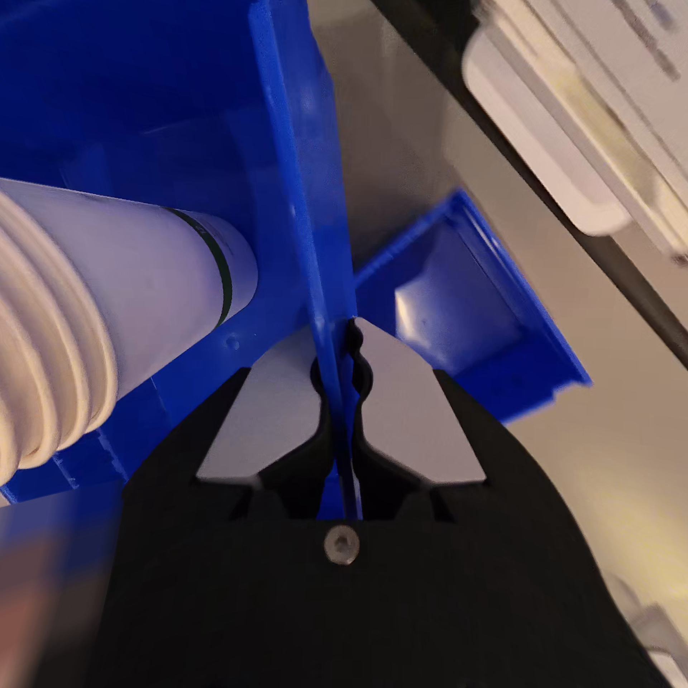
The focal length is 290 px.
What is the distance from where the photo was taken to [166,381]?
8.81 inches

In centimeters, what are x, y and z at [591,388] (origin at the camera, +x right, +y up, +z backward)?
(31.4, -5.7, -36.5)

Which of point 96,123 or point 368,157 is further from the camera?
point 368,157

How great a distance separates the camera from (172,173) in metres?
0.16

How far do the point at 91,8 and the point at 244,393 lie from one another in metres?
0.12

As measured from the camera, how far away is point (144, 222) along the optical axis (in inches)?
3.90

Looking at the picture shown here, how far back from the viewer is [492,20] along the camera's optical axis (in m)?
0.16

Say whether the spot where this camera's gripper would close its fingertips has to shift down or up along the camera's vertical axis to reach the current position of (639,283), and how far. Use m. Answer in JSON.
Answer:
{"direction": "up", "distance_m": 0.056}

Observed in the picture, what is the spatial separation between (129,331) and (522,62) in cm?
24.2

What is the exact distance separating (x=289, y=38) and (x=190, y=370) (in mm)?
204

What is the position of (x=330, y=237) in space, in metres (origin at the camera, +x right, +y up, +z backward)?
(-0.005, 0.036, -0.097)

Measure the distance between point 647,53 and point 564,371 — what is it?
0.767 feet

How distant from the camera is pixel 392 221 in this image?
338 millimetres

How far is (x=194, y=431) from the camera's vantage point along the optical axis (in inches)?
2.83

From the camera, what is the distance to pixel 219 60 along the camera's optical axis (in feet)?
0.38

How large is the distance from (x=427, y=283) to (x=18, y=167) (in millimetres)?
342

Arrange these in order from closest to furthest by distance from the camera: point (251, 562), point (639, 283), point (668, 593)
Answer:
point (251, 562)
point (639, 283)
point (668, 593)

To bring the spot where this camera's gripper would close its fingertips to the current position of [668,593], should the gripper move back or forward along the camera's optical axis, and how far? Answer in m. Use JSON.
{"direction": "forward", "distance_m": 0.321}

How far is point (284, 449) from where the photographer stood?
68mm

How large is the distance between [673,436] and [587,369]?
0.478 ft

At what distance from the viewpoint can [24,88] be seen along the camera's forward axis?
113 mm

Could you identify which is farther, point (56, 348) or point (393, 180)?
point (393, 180)

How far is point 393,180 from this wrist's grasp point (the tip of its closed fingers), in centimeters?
25.5

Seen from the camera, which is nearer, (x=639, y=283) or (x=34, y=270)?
(x=34, y=270)

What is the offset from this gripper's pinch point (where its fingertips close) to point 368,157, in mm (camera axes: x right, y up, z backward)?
(27, 195, -176)

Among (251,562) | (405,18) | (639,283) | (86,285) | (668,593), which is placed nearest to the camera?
(251,562)

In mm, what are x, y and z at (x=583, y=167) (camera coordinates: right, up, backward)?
(235, 173, -283)
